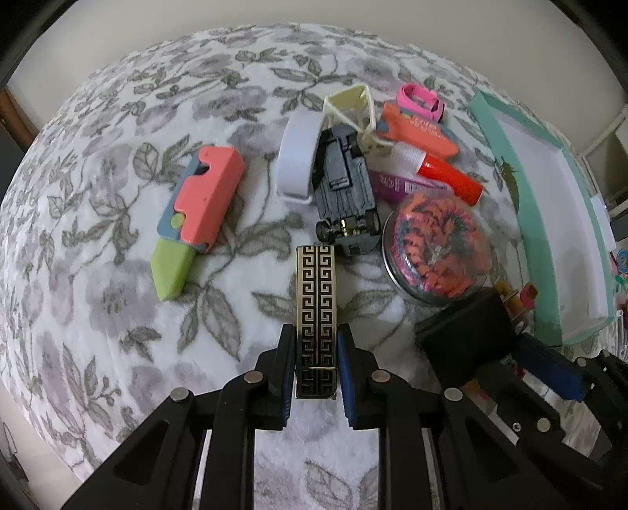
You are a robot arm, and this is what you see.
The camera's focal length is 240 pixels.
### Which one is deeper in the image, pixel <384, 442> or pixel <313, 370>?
Pixel <313, 370>.

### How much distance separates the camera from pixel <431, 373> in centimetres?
12.9 cm.

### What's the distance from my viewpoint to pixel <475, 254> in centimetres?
12.1 cm.

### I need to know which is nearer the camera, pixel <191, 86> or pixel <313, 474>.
Pixel <313, 474>.

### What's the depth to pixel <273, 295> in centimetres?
13.7 cm.

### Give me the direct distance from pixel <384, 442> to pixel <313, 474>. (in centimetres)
9.5 cm.

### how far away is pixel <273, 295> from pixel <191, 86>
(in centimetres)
26.0 cm.

